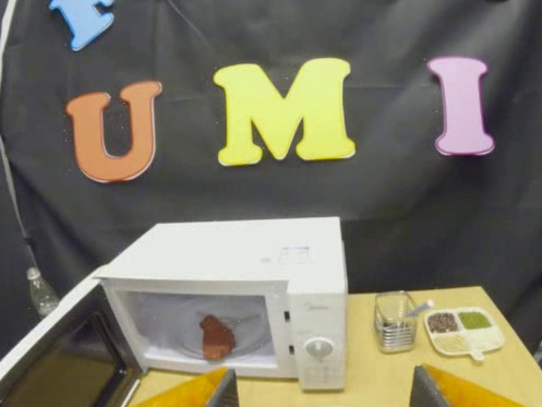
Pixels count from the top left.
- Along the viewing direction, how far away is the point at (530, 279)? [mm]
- About 865 millimeters.
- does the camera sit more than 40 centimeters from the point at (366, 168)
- yes
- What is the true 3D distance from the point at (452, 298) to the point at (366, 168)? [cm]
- Roughly 44.9 centimeters.
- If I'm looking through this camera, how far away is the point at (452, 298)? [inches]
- Roughly 30.7 inches.
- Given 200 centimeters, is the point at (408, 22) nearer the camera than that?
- yes
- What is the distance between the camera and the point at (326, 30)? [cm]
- About 82.4 centimeters.
